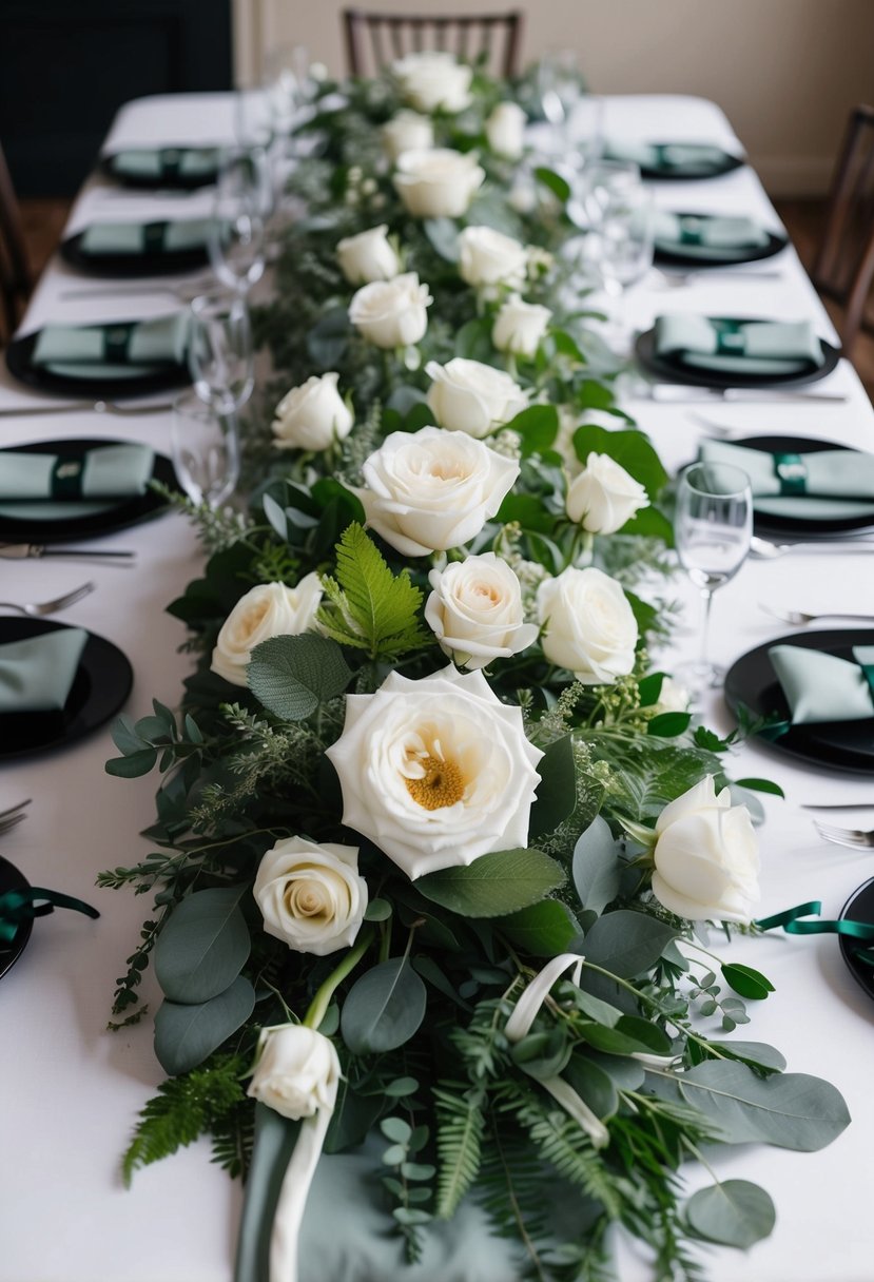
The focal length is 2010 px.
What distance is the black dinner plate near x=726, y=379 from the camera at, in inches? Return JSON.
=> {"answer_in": 103}
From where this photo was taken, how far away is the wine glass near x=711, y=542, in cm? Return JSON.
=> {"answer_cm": 199}
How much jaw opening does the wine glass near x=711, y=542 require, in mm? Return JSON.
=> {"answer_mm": 71}
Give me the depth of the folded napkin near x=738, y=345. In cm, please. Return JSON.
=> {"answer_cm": 265}
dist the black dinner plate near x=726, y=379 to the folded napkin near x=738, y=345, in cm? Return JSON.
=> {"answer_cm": 6}
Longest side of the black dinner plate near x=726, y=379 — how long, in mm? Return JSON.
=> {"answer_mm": 256}
